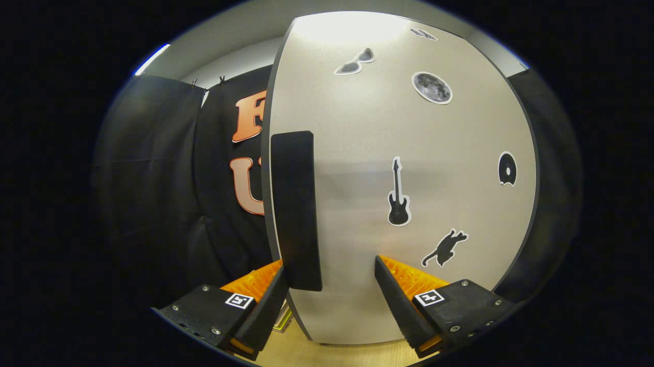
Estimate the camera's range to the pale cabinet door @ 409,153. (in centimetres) 12.3 centimetres
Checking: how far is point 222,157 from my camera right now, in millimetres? 696 millimetres
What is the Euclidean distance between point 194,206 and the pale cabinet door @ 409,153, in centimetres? 94.9 centimetres
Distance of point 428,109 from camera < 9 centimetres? no
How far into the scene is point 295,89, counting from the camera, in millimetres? 134 millimetres
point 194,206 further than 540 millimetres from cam yes
